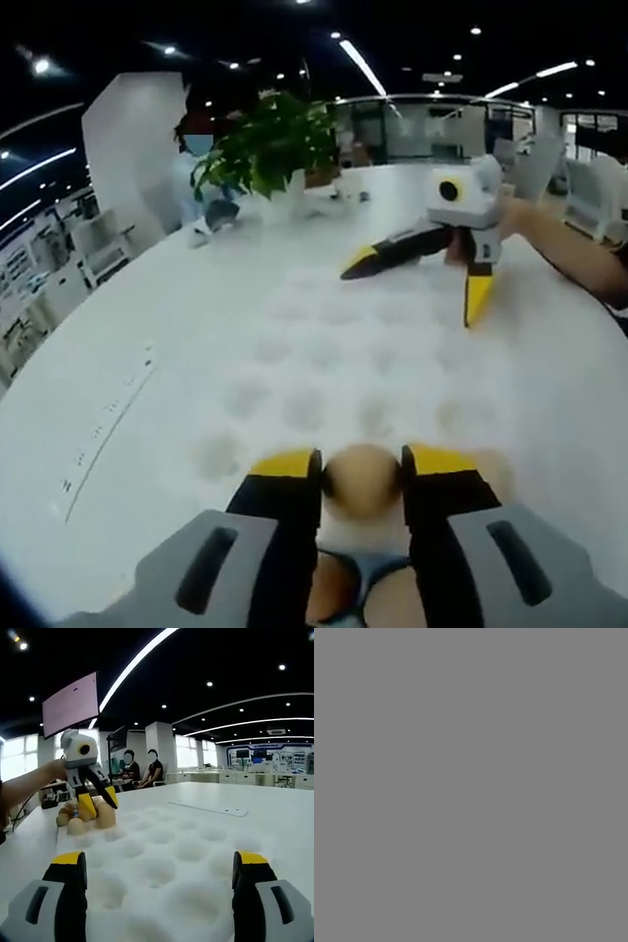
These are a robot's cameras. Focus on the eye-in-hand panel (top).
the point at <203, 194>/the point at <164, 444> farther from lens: the point at <203, 194>
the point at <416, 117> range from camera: 4282 millimeters
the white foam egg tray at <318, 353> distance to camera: 225 millimeters
